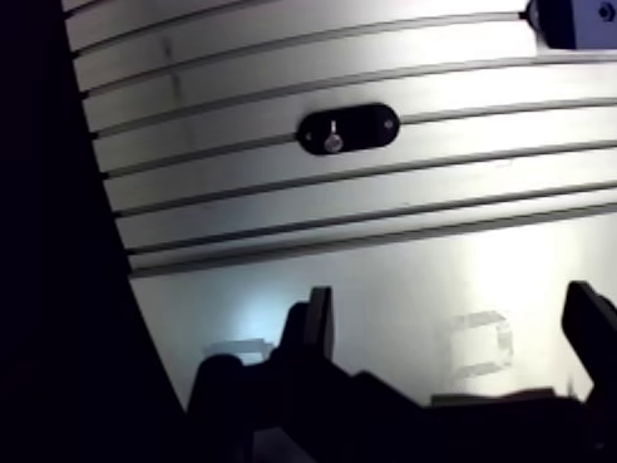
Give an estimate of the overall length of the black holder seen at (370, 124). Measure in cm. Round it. 11 centimetres
